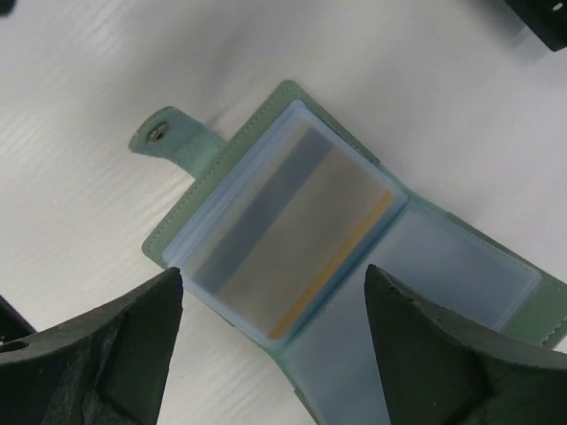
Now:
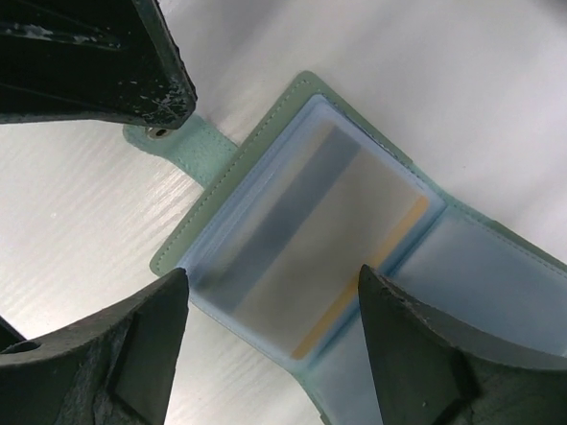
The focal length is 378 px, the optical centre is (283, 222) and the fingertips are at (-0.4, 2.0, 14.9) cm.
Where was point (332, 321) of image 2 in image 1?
[307, 304]
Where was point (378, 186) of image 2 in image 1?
[349, 180]
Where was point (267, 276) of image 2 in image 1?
[248, 261]
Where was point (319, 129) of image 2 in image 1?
[298, 130]
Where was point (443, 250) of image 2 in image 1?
[405, 236]
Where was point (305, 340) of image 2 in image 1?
[282, 320]
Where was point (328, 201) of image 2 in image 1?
[304, 193]
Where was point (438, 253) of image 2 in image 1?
[401, 239]
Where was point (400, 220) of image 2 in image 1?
[369, 211]
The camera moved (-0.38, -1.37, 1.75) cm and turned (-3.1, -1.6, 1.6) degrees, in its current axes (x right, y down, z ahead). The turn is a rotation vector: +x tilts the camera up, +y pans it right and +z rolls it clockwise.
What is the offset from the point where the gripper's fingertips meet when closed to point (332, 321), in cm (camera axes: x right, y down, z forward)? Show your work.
Match in image 1: (307, 304)
Lens distortion: small
With the camera's turn undone = (307, 304) rotated by (3.1, 1.6, -1.6) degrees = (319, 282)
Parallax in y = 282 - 321 = -39 px
Pixels from centre = 282 - 222 = 60 px
Depth = (focal length × move down - pixels from centre × move ahead) / parallax = (378 × (-1.37) - 60 × 1.75) / (-39) = (-517.86 - 105) / (-39) = -622.86 / (-39) = 16.0 cm
Right of the camera = (x - centre x) × depth / focal length = (332 - 283) × 16.0 / 378 = 2.1 cm
Down from the camera = (y - centre y) × depth / focal length = (321 - 222) × 16.0 / 378 = 4.2 cm
Offset = (right, down, depth) - fingertips = (2.1, 4.2, 16.0) - (-0.4, 2.0, 14.9) = (2.5, 2.2, 1.1) cm
Is that point where the fingertips would close? no
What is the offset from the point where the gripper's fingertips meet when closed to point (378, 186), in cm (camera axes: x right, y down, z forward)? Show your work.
Match in image 1: (349, 180)
Lens distortion: small
With the camera's turn undone = (349, 180) rotated by (3.1, 1.6, -1.6) degrees = (359, 157)
Parallax in y = 157 - 186 = -29 px
Pixels from centre = 157 - 222 = -65 px
Depth = (focal length × move down - pixels from centre × move ahead) / parallax = (378 × (-1.37) - (-65) × 1.75) / (-29) = (-517.86 - (-113.75)) / (-29) = -404.11 / (-29) = 13.9 cm
Right of the camera = (x - centre x) × depth / focal length = (378 - 283) × 13.9 / 378 = 3.5 cm
Down from the camera = (y - centre y) × depth / focal length = (186 - 222) × 13.9 / 378 = -1.3 cm
Offset = (right, down, depth) - fingertips = (3.5, -1.3, 13.9) - (-0.4, 2.0, 14.9) = (3.9, -3.3, -1.0) cm
Is that point where the fingertips would close? no
